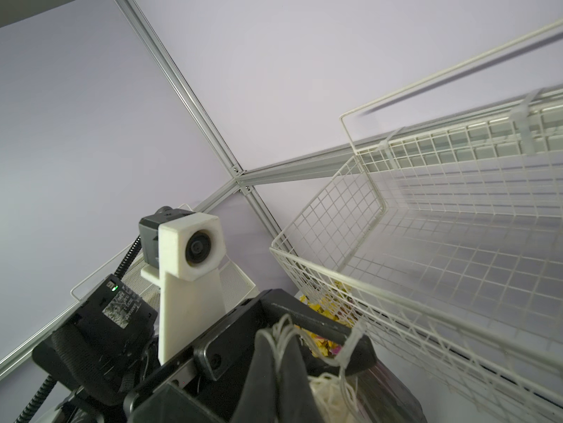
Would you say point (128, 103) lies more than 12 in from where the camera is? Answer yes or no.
Yes.

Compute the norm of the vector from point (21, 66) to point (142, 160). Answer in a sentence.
The distance from point (21, 66) to point (142, 160) is 11.1 in.

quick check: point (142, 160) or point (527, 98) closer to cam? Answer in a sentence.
Between point (142, 160) and point (527, 98), the one closer to the camera is point (527, 98).

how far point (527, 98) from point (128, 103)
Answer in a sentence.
The actual distance between point (527, 98) and point (128, 103) is close to 28.0 in.

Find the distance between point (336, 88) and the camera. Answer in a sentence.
In camera coordinates, point (336, 88) has a depth of 11.1 in.

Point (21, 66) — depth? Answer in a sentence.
The z-distance from the camera to point (21, 66) is 19.0 in.

